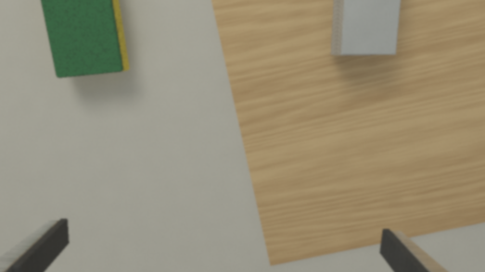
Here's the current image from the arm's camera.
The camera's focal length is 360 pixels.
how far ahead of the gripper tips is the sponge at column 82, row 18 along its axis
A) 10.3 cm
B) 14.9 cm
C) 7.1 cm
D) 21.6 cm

D)

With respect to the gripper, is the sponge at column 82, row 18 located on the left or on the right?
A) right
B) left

B)

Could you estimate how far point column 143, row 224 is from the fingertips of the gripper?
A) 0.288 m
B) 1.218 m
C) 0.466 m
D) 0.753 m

A)

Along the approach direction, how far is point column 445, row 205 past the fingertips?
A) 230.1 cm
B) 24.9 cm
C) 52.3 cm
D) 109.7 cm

B)

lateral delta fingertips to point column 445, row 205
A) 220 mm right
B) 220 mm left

A)

